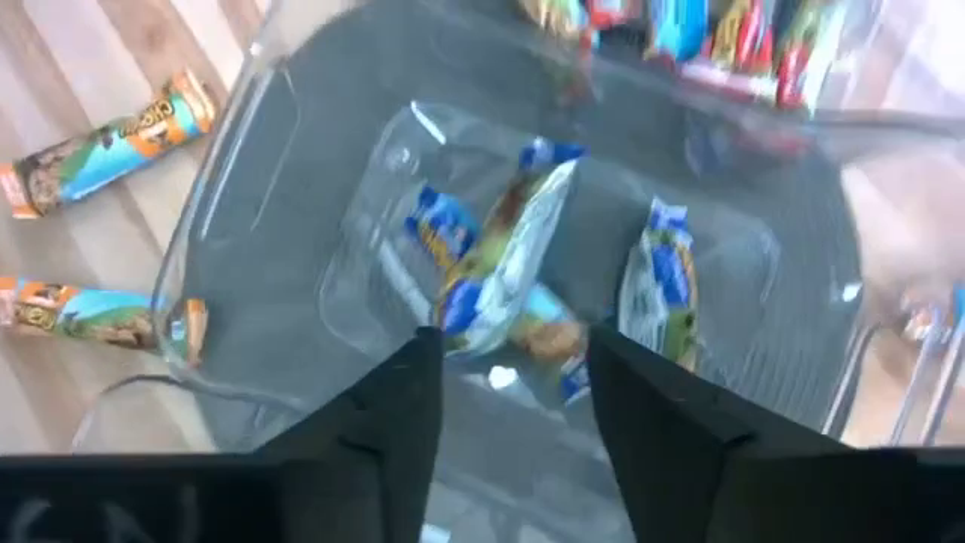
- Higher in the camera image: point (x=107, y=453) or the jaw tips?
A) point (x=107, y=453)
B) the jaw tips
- B
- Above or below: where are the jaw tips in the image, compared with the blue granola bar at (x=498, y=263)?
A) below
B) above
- A
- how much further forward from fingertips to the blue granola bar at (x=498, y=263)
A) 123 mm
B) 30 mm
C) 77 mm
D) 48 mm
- A
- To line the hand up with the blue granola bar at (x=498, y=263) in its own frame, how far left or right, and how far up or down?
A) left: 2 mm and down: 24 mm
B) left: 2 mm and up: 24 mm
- A
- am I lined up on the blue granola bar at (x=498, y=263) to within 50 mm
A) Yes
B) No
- A
